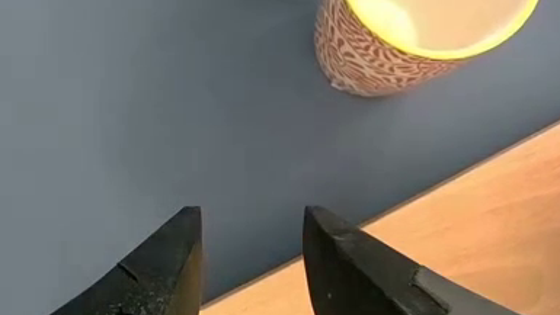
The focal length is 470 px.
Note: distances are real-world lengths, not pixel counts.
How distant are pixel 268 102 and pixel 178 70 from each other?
6.0cm

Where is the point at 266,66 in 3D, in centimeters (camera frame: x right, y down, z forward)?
(-0.9, -5.8, 29.9)

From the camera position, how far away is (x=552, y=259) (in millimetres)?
253

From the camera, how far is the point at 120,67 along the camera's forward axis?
288 mm

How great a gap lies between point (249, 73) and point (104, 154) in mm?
103

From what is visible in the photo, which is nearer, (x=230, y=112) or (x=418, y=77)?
(x=418, y=77)

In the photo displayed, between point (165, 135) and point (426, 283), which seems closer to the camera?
point (426, 283)

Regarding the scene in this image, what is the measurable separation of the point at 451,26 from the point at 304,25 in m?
0.087

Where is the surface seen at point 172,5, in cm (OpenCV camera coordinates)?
(-6.9, -9.8, 29.8)

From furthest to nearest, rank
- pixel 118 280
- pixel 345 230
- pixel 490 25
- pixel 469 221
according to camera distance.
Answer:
pixel 469 221, pixel 490 25, pixel 345 230, pixel 118 280

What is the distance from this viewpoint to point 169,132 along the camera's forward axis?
28.6cm

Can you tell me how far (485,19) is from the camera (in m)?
0.228

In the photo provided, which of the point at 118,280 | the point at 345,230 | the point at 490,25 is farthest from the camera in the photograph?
the point at 490,25

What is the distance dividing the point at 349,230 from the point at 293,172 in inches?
7.77

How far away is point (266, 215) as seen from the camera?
0.285 m

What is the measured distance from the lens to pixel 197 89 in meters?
0.292

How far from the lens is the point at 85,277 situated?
0.268 meters

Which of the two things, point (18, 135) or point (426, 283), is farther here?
point (18, 135)

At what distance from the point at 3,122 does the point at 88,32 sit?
0.077 metres

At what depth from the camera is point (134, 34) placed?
0.293 metres

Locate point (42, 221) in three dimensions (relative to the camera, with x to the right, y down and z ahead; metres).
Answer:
(-0.142, 0.038, 0.269)

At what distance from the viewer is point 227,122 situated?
29.1 centimetres

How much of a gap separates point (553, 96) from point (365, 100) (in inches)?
4.62
